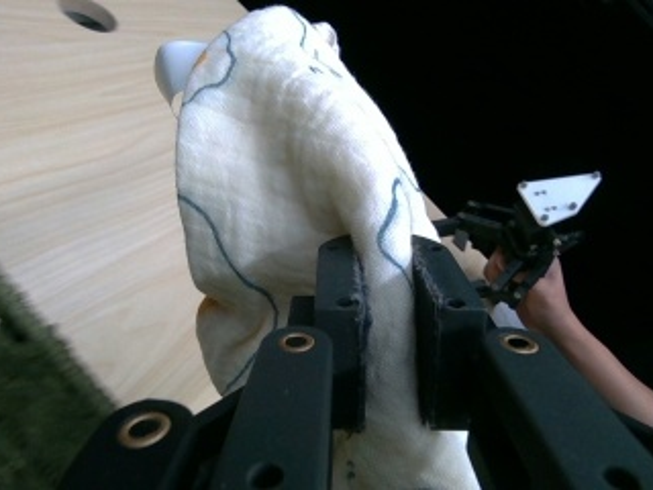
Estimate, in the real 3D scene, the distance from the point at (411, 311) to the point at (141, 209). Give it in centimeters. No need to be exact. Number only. 29
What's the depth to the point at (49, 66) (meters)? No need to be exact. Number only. 0.36
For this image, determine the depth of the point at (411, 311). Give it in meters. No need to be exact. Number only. 0.09
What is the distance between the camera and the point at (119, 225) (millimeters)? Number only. 314
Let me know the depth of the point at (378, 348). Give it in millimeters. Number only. 85
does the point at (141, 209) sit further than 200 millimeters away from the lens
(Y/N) Y
